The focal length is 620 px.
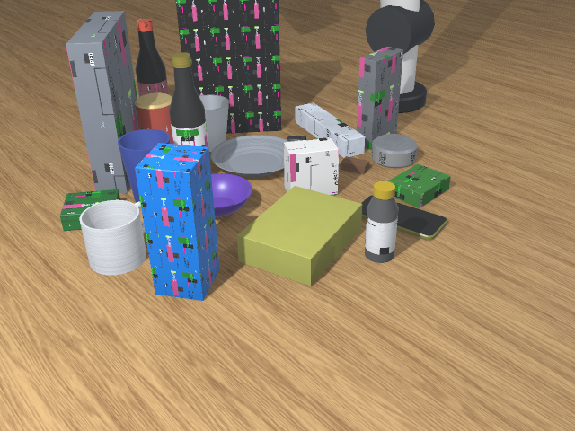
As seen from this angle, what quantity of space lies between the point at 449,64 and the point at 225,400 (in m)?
1.260

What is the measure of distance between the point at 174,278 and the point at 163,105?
0.445 m

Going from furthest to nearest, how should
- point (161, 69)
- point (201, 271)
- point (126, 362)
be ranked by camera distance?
point (161, 69), point (201, 271), point (126, 362)

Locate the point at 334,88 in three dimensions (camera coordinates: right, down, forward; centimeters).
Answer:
(11.6, -31.2, 153.1)

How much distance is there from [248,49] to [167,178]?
0.552 metres

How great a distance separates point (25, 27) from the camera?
2.062 m

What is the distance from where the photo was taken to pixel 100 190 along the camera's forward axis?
1.048 m

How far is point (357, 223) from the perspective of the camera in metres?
0.966

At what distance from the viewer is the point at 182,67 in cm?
101.3

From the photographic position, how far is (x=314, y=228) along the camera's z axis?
2.971ft

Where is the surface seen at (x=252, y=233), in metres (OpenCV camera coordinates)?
(-0.050, 0.026, 0.896)

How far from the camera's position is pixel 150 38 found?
3.983ft

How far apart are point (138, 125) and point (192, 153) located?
0.449 metres

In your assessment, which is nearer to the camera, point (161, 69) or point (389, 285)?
point (389, 285)

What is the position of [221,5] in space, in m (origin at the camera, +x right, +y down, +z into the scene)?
(-0.124, -0.395, 1.174)

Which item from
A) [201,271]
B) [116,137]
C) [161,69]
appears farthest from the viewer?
[161,69]

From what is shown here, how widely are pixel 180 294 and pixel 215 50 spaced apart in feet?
1.859

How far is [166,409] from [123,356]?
10.4 cm

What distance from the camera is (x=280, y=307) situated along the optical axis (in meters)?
0.830

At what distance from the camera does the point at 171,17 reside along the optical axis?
2.143m

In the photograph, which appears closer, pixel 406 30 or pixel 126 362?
pixel 126 362

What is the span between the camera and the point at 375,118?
1.206 m

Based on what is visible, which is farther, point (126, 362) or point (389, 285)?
point (389, 285)
